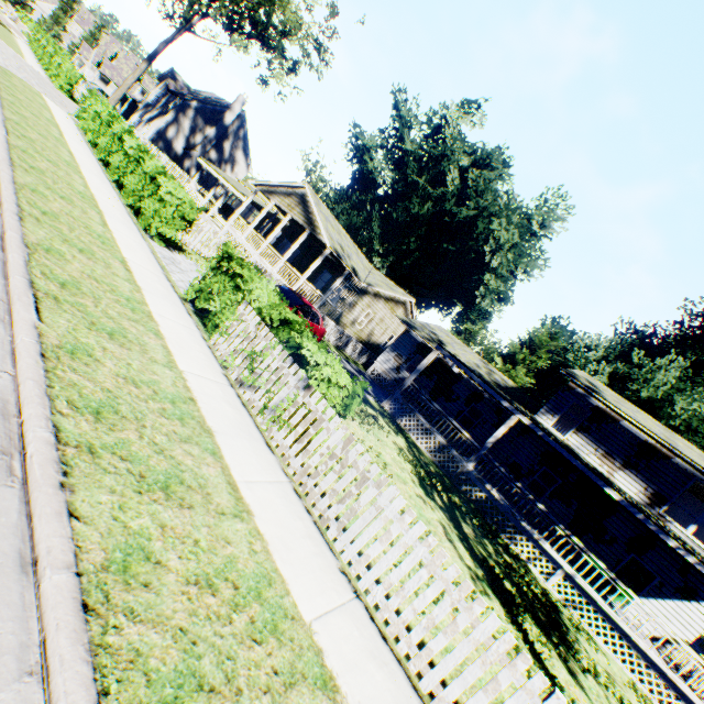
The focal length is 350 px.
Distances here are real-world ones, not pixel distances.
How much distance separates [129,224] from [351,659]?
37.7 ft

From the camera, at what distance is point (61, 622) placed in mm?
2131

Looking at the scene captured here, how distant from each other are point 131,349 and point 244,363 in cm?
210

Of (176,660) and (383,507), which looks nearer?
(176,660)

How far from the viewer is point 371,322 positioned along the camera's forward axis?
2841 centimetres

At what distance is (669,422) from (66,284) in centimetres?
3644

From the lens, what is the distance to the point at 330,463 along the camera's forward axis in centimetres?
533

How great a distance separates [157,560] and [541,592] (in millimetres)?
13640

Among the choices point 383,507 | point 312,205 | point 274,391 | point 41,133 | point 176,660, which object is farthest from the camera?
point 312,205

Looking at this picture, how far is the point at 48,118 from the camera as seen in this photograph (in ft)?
45.3

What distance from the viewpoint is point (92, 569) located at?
2.48 m

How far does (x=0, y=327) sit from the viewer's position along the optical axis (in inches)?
149

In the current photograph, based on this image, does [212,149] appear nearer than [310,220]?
No

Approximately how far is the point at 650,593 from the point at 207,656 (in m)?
21.2

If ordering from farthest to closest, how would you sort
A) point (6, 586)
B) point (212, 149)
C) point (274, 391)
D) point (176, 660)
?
point (212, 149), point (274, 391), point (176, 660), point (6, 586)

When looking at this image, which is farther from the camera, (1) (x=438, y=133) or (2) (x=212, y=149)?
(1) (x=438, y=133)

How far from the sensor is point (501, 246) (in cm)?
4531

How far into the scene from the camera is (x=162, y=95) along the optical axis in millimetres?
42844

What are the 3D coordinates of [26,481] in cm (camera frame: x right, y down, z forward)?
(-253, 101, 274)

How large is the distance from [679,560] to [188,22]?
46.1m

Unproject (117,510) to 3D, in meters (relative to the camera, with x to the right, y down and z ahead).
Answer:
(-1.97, 1.34, 2.96)

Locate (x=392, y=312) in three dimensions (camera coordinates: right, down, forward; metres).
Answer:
(3.34, -3.25, 29.31)

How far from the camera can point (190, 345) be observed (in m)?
6.70
